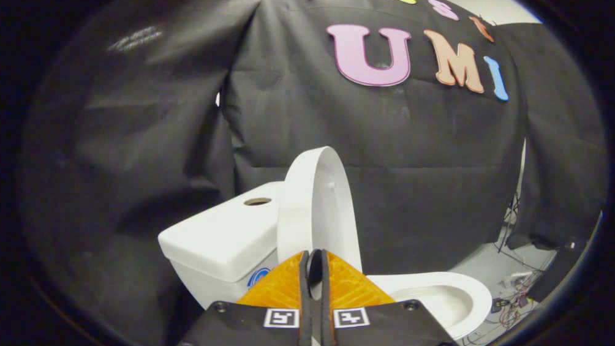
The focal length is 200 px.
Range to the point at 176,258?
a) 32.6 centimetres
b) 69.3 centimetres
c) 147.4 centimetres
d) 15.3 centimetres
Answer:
d) 15.3 centimetres
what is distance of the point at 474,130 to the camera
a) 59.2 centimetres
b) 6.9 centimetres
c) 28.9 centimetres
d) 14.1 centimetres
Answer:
a) 59.2 centimetres
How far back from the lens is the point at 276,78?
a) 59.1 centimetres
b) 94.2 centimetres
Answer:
a) 59.1 centimetres
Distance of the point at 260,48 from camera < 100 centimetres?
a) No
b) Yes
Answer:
b) Yes
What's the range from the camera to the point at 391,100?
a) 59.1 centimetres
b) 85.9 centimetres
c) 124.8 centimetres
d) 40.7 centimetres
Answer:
a) 59.1 centimetres
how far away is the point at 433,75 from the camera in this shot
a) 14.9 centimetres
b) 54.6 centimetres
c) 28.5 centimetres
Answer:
b) 54.6 centimetres
